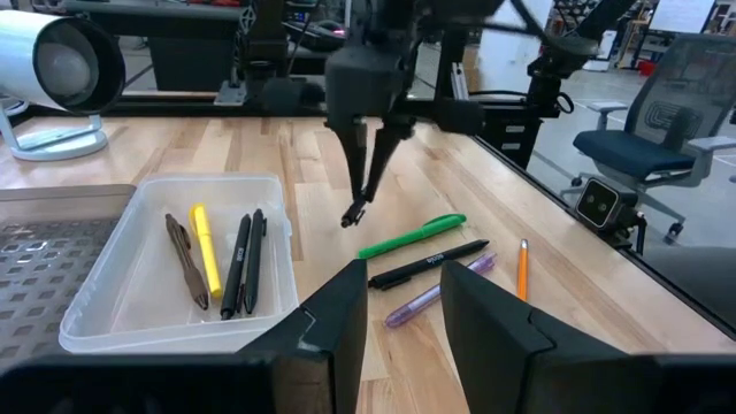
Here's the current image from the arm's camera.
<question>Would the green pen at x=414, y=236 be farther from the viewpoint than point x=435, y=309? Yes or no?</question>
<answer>Yes</answer>
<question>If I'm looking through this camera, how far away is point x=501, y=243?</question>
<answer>Close to 0.393 metres.</answer>
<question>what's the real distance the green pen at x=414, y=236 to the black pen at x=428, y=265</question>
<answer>Roughly 0.048 metres.</answer>
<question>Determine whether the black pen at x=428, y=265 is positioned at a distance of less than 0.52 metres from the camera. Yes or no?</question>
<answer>Yes</answer>
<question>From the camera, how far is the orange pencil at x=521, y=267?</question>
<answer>It's 0.346 metres away.</answer>
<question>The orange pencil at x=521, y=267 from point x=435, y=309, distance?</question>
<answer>My estimate is 0.101 metres.</answer>
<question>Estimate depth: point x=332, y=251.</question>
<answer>The depth is 0.366 metres.</answer>
